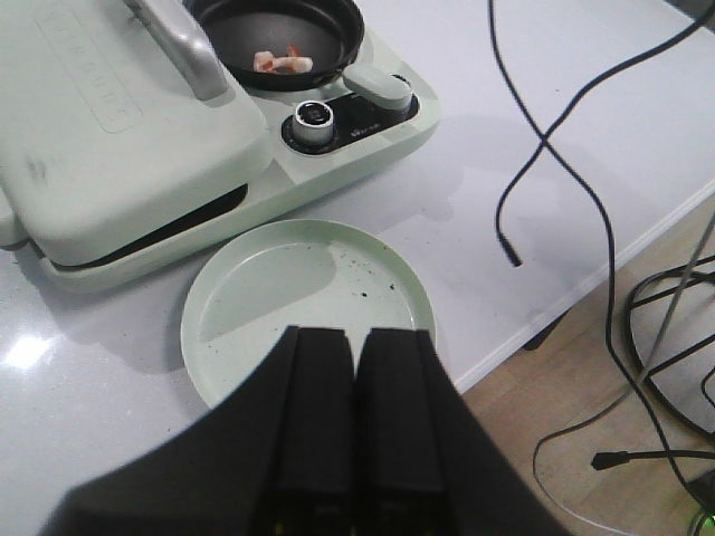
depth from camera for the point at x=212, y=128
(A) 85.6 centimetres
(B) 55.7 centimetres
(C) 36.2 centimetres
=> C
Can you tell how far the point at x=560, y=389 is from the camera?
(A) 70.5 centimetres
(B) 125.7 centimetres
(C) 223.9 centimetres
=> B
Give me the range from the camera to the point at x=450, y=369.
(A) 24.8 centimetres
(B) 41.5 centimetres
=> B
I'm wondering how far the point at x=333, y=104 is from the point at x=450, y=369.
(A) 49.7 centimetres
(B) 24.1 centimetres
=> B
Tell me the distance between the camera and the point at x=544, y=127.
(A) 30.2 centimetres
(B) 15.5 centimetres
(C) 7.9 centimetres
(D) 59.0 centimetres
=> D
